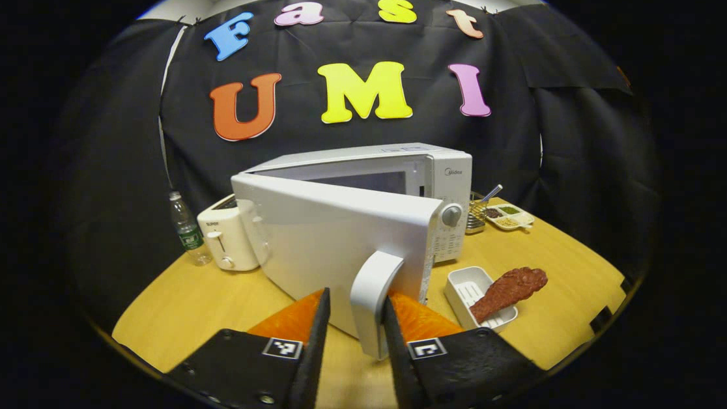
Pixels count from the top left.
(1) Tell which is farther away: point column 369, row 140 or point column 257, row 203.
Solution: I think point column 369, row 140.
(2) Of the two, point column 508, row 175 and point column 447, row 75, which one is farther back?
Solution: Point column 508, row 175 is more distant.
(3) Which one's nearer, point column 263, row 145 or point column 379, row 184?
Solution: The nearer one is point column 379, row 184.
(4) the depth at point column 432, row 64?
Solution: Somewhere near 65.2 cm.
